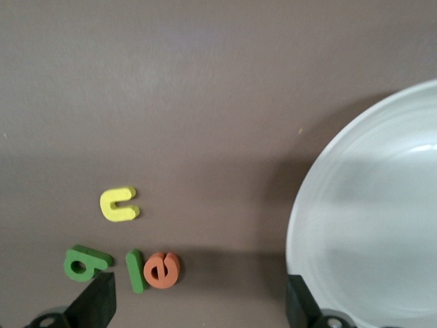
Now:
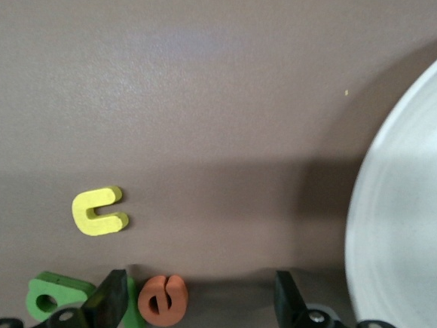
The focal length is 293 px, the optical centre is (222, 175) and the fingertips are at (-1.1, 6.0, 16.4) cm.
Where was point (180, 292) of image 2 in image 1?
[174, 265]
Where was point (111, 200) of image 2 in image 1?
[128, 197]
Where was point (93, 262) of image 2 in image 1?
[112, 240]
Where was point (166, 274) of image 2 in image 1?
[165, 250]
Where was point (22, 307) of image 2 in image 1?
[60, 269]
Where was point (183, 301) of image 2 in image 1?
[176, 271]
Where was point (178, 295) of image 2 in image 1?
[172, 267]
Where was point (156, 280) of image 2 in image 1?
[157, 255]
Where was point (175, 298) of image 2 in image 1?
[170, 269]
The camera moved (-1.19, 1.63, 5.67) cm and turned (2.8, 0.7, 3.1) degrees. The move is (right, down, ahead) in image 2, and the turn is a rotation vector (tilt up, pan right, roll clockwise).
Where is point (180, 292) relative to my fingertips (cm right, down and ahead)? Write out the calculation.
In image 1: (174, 265)
Lens distortion: small
Without the rotation = (174, 265) rotated by (-2.8, -0.7, -3.1) degrees = (175, 284)
Disparity in y = 284 - 292 = -8 px, too small to triangulate
Depth by eye: about 14.9 cm
Right of the camera = (x - centre x) * depth / focal length = (180 - 222) * 14.9 / 293 = -2.1 cm
Down from the camera = (y - centre y) * depth / focal length = (292 - 175) * 14.9 / 293 = 5.9 cm
From the fingertips = (right, down, depth) - fingertips = (-2.1, 5.9, 14.9) - (-1.1, 6.0, 16.4) = (-1.0, -0.1, -1.5) cm
Would closing now pinch that exact spot? yes
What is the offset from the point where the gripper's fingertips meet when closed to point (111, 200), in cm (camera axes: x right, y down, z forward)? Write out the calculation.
In image 1: (128, 197)
Lens distortion: small
Without the rotation = (128, 197) rotated by (-2.8, -0.7, -3.1) degrees = (125, 217)
Disparity in y = 217 - 200 = 17 px
Pixels from centre = 217 - 175 = 42 px
Depth = (focal length * move down - pixels from centre * move ahead) / disparity = (293 * 1.63 - 42 * 5.67) / 17 = (477.59 - 238.14) / 17 = 239.45 / 17 = 14.1 cm
Right of the camera = (x - centre x) * depth / focal length = (111 - 222) * 14.1 / 293 = -5.3 cm
Down from the camera = (y - centre y) * depth / focal length = (200 - 175) * 14.1 / 293 = 1.2 cm
From the fingertips = (right, down, depth) - fingertips = (-5.3, 1.2, 14.1) - (-1.1, 6.0, 16.4) = (-4.2, -4.8, -2.3) cm
Would closing now pinch that exact spot? no
